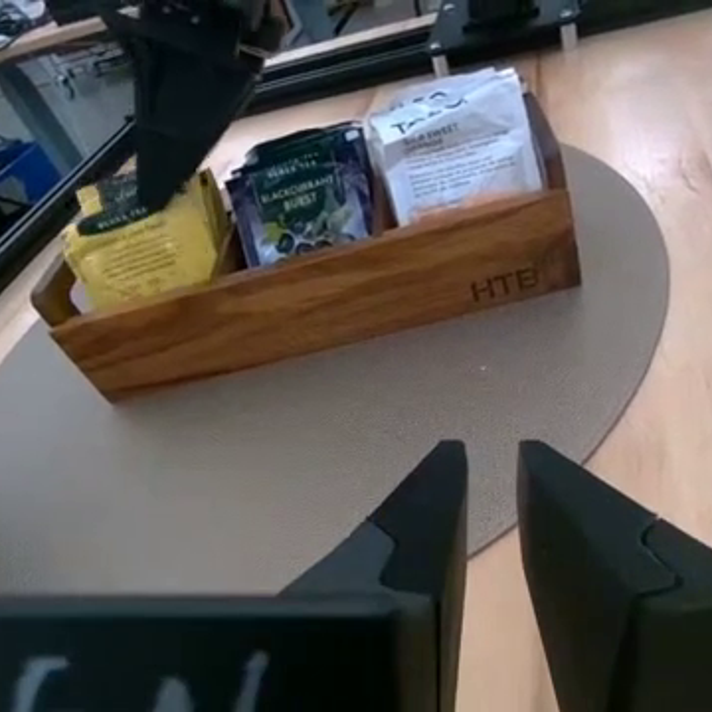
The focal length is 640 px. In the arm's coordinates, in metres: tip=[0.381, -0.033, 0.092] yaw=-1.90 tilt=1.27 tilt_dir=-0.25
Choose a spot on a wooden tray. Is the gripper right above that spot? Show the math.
Wooden tray: at (479, 258)
Spot straight below the gripper: below the picture
Error right in the picture ~ -0.005 m
Error up in the picture ~ 0.170 m
Picture right, in the arm's axes = (cos(yaw), sin(yaw)) = (cos(-1.90), sin(-1.90)) = (-0.323, -0.946)
Picture up, in the arm's axes = (-sin(yaw), cos(yaw)) = (0.946, -0.323)
Move = error right * picture right + error up * picture up = -0.005 * (-0.323, -0.946) + 0.170 * (0.946, -0.323) = (0.162, -0.050) m
New position = tip + move = (0.381, -0.033) + (0.162, -0.050) = (0.543, -0.083) m
Length of the move = sqrt(0.162**2 + (-0.050)**2) = 0.170 m
Lined up (within 0.02 m)? 0.170 >= 0.02, so no
